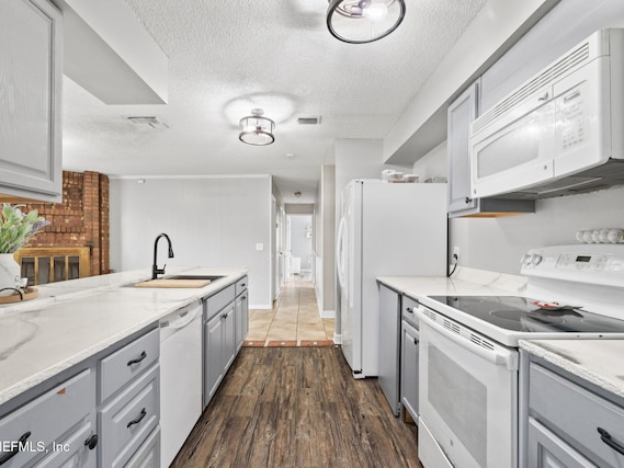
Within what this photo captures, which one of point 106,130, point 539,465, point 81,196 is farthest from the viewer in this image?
point 81,196

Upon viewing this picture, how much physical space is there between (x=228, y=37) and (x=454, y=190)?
171cm

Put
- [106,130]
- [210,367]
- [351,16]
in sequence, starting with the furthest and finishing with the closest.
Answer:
[106,130] > [210,367] > [351,16]

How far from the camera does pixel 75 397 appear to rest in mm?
892

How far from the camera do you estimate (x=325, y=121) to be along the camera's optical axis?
126 inches

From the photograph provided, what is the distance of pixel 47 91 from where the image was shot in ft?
3.84

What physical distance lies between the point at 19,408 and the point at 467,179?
218cm

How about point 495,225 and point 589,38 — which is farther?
point 495,225

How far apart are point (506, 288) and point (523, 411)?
121 centimetres

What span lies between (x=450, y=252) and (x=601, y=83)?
1960mm

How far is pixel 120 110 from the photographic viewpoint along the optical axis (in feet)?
9.60

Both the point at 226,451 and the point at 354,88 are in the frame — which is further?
the point at 354,88

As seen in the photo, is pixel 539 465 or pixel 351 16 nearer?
pixel 539 465

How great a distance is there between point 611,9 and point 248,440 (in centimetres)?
257

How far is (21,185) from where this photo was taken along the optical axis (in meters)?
1.06

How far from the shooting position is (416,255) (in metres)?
2.76

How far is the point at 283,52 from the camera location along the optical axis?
205 cm

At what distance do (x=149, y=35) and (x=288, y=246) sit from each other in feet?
29.0

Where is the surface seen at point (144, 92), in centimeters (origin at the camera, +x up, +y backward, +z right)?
(85, -189, -101)

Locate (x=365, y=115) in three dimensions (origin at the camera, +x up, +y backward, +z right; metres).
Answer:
(1.13, -3.08, 0.51)

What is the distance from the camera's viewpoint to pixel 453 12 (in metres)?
1.72

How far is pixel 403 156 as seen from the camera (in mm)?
3496

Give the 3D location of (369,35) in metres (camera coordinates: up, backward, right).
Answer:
(1.14, -1.85, 0.32)
